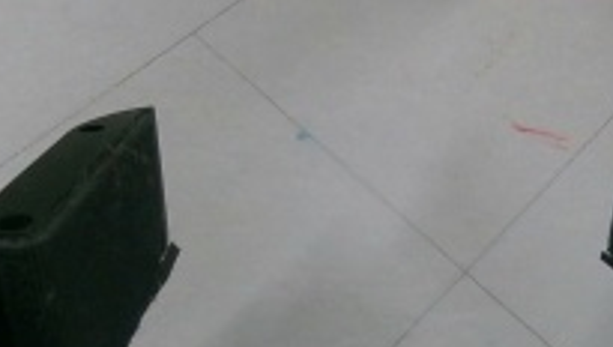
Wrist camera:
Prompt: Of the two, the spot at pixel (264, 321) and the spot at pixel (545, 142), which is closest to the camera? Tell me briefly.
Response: The spot at pixel (264, 321) is closer to the camera.

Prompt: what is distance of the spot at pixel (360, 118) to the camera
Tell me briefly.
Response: Roughly 15.9cm.

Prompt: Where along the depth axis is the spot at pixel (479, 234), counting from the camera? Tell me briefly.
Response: It's about 14.3cm away.

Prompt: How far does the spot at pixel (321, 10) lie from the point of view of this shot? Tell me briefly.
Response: About 17.6cm.

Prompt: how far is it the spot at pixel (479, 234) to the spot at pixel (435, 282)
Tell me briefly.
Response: It comes to 1.6cm.

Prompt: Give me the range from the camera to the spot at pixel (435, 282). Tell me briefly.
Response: I'd say 13.8cm.

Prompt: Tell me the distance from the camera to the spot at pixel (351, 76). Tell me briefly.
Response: It's about 16.5cm away.

